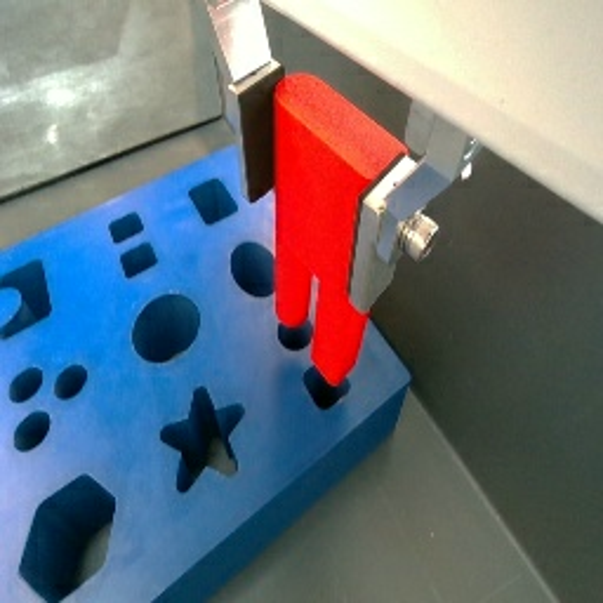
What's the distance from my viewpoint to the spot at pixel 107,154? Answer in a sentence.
The spot at pixel 107,154 sits 41.2 centimetres from the camera.
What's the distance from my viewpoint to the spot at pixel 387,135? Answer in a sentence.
The spot at pixel 387,135 sits 11.8 centimetres from the camera.
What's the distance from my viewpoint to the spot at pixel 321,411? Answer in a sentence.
The spot at pixel 321,411 sits 20.5 centimetres from the camera.
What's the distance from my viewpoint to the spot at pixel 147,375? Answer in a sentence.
The spot at pixel 147,375 sits 21.7 centimetres from the camera.
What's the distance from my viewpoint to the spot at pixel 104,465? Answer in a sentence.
The spot at pixel 104,465 sits 19.1 centimetres from the camera.
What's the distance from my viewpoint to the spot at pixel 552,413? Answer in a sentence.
The spot at pixel 552,413 sits 18.9 centimetres from the camera.
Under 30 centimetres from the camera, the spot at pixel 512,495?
yes
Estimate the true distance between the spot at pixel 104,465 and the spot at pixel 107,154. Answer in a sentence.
The distance separating the spot at pixel 104,465 and the spot at pixel 107,154 is roughly 31.2 centimetres.
